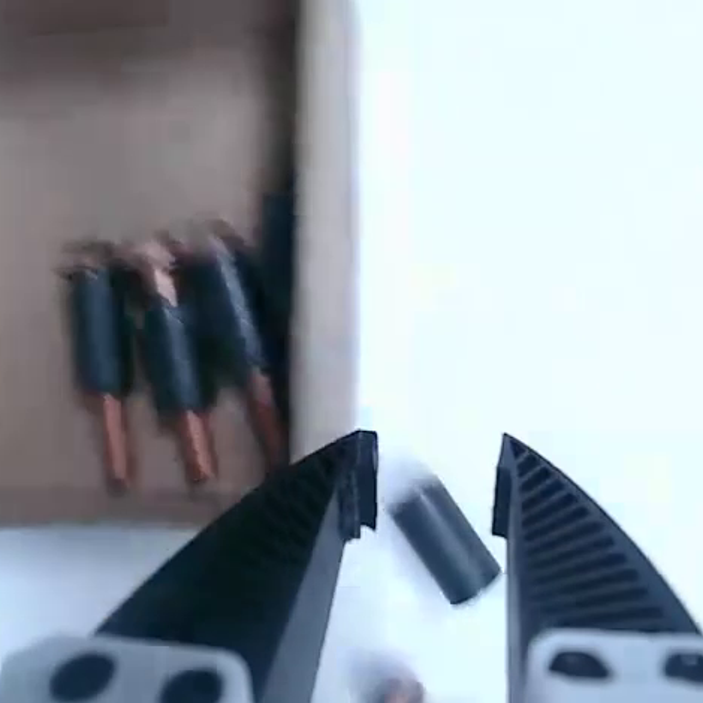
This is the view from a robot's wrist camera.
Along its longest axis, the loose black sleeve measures three centimetres.
